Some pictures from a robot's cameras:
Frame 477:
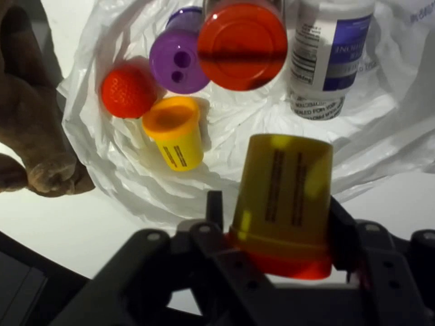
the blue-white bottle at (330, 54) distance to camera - 21.8 centimetres
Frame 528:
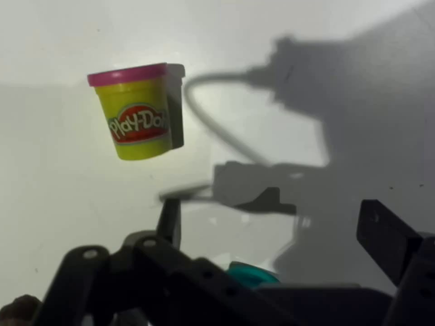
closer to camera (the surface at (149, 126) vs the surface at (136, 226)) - The surface at (149, 126)
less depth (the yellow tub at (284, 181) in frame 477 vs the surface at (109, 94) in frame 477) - The yellow tub at (284, 181) in frame 477
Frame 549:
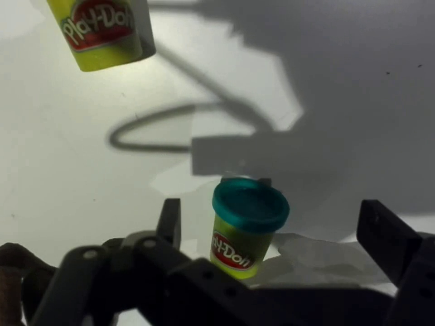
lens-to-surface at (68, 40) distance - 17.4 centimetres
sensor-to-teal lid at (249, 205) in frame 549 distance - 22.1 centimetres
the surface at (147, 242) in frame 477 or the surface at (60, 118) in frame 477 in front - The surface at (147, 242) in frame 477
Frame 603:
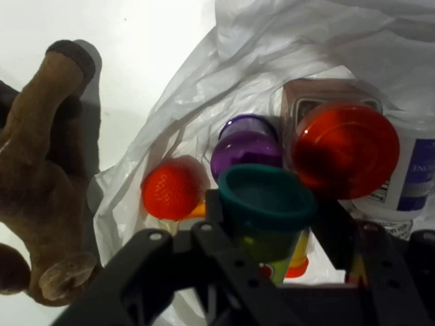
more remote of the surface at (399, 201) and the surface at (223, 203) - The surface at (399, 201)
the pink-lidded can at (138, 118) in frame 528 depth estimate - 19.8 centimetres
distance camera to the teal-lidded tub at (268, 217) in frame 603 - 14.1 centimetres
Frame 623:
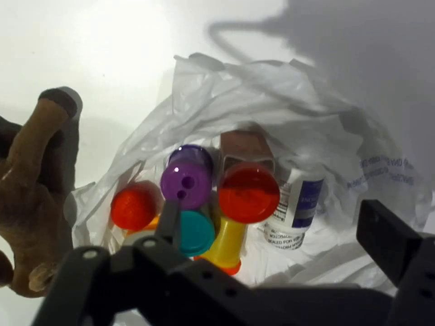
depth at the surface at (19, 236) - 29.8 centimetres
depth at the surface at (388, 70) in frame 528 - 22.2 centimetres
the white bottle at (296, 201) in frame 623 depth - 30.3 centimetres
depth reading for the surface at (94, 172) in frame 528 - 25.3 centimetres
